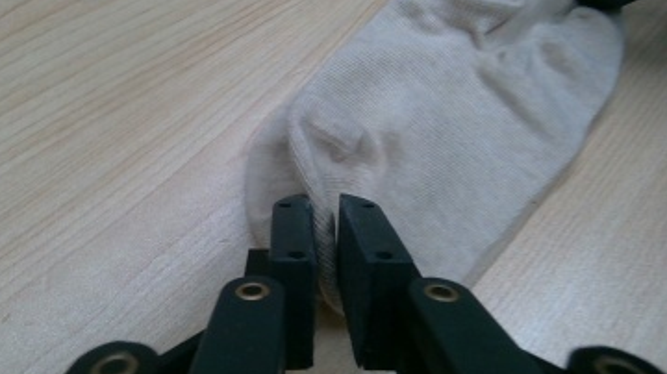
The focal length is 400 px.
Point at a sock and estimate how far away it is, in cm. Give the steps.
Position in the image: (434, 124)
Edges: (343, 48), (529, 210)
Size in pixels = √((529 - 343)² + (210 - 48)²) = 247 px
Physical size ≈ 8.7 cm
Depth = focal length × physical size / size in pixels = 400 × 8.7 / 247 = 14.1 cm
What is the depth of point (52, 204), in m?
0.13
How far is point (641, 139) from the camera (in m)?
0.15
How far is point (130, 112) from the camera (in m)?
0.15
